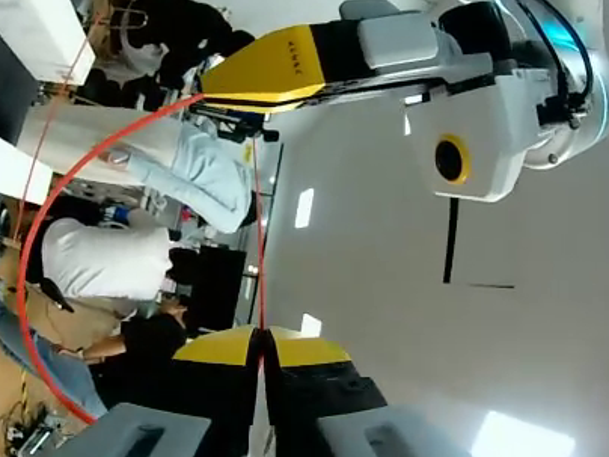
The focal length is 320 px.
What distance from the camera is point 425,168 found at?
0.184 m

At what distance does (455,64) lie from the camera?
0.117 m

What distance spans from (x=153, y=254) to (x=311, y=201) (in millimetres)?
3596

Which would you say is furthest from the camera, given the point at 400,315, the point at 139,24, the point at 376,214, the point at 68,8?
the point at 376,214

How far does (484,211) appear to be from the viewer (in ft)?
5.502

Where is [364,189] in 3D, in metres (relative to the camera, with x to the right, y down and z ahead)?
(0.634, -0.403, 3.311)

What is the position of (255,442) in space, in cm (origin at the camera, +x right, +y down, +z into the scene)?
(-64.7, 349.2, 425.5)

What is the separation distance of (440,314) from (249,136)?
2649mm

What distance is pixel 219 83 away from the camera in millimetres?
113

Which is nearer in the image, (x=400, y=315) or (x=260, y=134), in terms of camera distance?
(x=400, y=315)

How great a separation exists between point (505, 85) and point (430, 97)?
51mm

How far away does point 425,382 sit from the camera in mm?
1824

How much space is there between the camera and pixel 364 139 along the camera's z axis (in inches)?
137.00

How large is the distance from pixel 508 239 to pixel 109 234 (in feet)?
6.654

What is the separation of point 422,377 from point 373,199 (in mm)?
1762

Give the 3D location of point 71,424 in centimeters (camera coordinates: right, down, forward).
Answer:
(-243.2, 232.7, 232.1)

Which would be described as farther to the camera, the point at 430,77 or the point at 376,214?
the point at 376,214

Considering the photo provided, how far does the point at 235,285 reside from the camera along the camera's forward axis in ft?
7.235

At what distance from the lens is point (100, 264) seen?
47.74 inches

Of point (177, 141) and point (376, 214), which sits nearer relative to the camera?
point (177, 141)

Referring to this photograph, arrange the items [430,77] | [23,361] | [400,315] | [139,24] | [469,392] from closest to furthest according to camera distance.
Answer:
[430,77] → [23,361] → [139,24] → [469,392] → [400,315]

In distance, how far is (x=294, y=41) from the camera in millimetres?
105

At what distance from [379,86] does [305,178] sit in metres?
5.295
